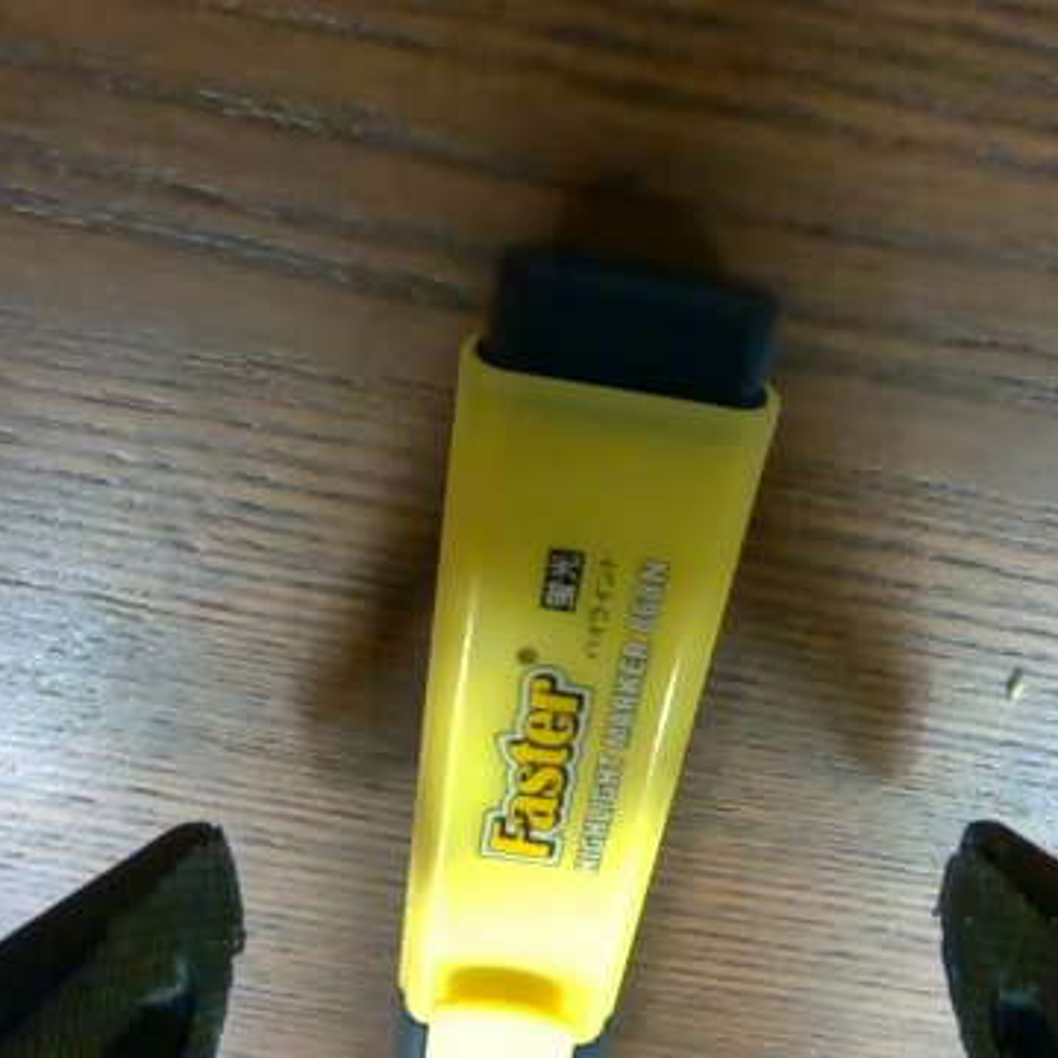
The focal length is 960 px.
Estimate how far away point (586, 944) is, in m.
0.097
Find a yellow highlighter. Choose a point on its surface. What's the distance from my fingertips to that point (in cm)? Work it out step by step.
Where the fingertips would meet: pixel (592, 869), depth ≈ 9.5 cm
Yellow highlighter: pixel (615, 401), depth ≈ 7.2 cm
Ahead = object depth - fingertip depth = 7.2 - 9.5 = -2.3 cm
Right of the fingertips ≈ 0.2 cm
Down from the fingertips ≈ -4.4 cm
Total distance = √(ahead² + right² + down²) = √((-2.3)² + 0.2² + (-4.4)²) = 5.0 cm
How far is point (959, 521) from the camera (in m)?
0.091
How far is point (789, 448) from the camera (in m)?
0.088
